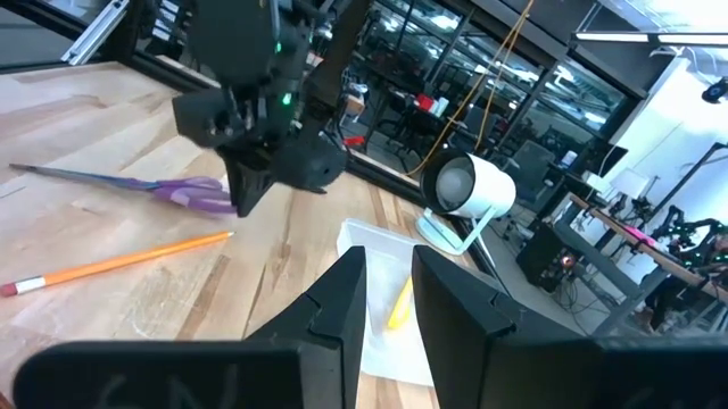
Q: A gripper starting at the camera moves straight at a fixed speed. Which of the purple-handled scissors @ column 198, row 193 or the orange pencil @ column 29, row 284 takes less time to reach?
A: the orange pencil
Q: If someone pokes the left side of the orange pencil @ column 29, row 284 from the camera's perspective, does it slide farther or closer with respect to the purple-handled scissors @ column 198, row 193?
A: closer
Q: If the orange pencil @ column 29, row 284 were pushed straight away from the purple-handled scissors @ column 198, row 193, which way would it move from the camera's view, right or left?
A: left
Q: Dragging both straight at the camera, does the purple-handled scissors @ column 198, row 193 reach it before the orange pencil @ column 29, row 284?
A: no
